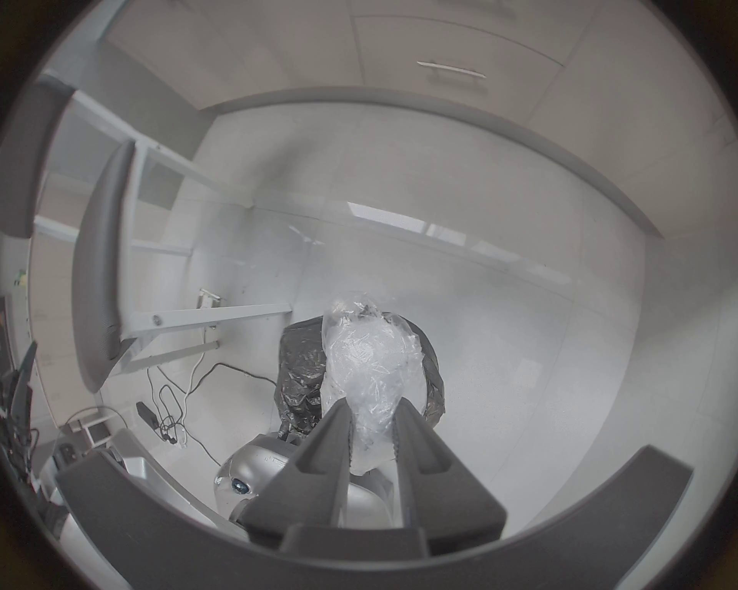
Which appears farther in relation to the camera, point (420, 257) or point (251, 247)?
point (251, 247)

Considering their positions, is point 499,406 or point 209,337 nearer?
point 499,406

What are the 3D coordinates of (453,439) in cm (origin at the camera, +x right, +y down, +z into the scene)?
(25.0, 42.5, 48.1)

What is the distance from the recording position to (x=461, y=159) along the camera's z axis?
18.98 inches

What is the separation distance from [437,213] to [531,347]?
45.9 cm

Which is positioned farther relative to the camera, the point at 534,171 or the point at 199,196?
the point at 199,196

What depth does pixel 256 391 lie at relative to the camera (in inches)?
21.88

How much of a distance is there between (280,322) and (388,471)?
22.79 inches

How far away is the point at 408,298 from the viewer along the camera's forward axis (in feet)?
1.651

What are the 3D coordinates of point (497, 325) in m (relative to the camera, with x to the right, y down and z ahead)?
(0.341, 0.081, 0.471)

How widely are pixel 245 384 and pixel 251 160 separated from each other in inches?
31.10

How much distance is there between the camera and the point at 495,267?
472mm

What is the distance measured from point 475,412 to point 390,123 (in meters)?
0.910

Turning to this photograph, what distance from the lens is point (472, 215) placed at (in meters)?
0.480

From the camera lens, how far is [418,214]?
50.0cm

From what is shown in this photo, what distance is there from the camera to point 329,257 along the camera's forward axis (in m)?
0.530

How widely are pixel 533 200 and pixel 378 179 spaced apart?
0.473 meters

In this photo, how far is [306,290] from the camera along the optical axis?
53.8 centimetres

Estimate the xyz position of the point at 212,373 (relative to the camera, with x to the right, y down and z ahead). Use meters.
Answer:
(-0.574, 0.287, 0.582)

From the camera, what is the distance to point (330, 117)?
0.534m

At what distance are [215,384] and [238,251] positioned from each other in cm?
48.8
